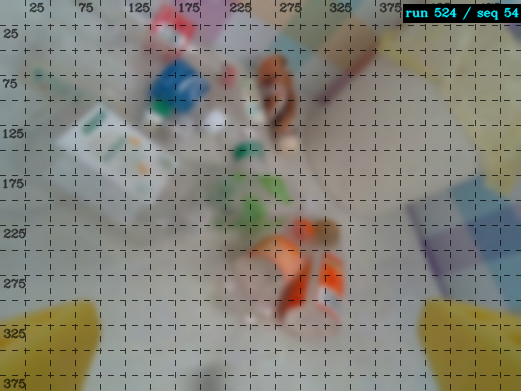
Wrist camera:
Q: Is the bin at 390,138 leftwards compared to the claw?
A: No.
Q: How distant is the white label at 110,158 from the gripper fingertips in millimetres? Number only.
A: 220
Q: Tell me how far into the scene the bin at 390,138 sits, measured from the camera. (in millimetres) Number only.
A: 439
